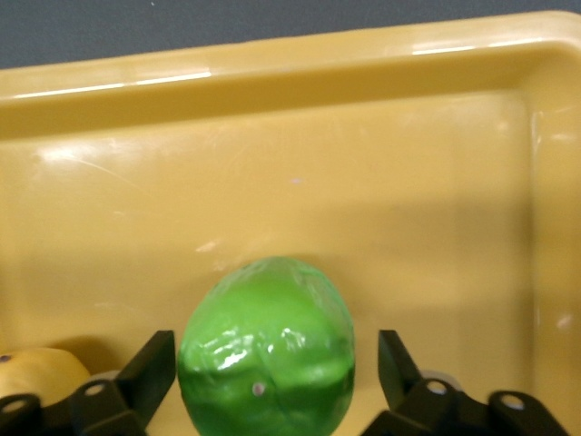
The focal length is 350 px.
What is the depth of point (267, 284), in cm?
13.5
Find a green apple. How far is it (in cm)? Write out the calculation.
Pixel: (268, 337)
Edges: (180, 346), (354, 346)
Size in the image = 354 - 180 = 174 px
Actual size ≈ 6.6 cm
Distance from the camera = focal length * actual size / size in the image = 350 * 6.6 / 174 = 13.3 cm
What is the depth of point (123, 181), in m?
0.18
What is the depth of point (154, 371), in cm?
13.1
